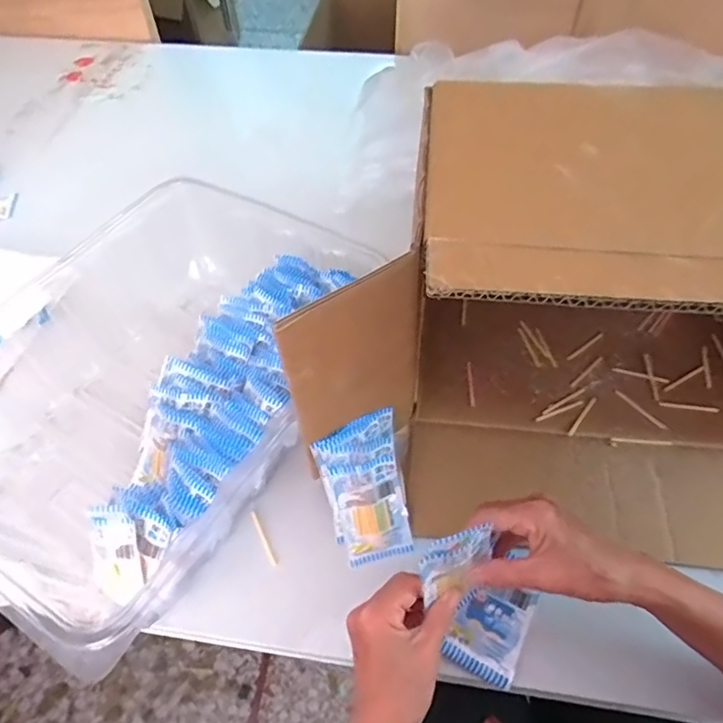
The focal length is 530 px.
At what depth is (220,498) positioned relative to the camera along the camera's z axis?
1.537 feet

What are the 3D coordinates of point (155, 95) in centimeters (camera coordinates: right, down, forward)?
(-43.1, -55.8, 111.0)

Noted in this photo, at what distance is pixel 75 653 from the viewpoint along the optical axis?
14.32 inches

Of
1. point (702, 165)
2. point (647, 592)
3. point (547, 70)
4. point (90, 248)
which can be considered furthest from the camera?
point (90, 248)

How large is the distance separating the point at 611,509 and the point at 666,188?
36.3cm

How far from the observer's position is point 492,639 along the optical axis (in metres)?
0.462

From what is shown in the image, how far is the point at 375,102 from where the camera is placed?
2.313 feet

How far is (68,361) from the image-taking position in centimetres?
64.5

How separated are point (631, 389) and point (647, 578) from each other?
0.292 m

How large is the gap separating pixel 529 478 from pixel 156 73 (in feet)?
3.733

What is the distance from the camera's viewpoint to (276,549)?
521 mm

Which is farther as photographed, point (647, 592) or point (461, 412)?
point (461, 412)

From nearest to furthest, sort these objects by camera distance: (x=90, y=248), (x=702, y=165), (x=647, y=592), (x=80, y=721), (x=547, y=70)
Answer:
(x=647, y=592)
(x=702, y=165)
(x=547, y=70)
(x=90, y=248)
(x=80, y=721)

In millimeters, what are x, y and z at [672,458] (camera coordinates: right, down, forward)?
(328, 103, 560)

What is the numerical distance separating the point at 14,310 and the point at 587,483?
71.6 centimetres

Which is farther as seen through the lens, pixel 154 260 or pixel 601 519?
pixel 154 260

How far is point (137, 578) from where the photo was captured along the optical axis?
460 millimetres

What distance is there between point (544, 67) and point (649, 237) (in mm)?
253

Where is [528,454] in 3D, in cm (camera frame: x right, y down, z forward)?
(17.9, 10.0, 57.0)

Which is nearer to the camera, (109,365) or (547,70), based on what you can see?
(547,70)

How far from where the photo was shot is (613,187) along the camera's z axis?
0.695 m

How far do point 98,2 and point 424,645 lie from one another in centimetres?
153.5

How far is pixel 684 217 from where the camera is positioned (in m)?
0.618
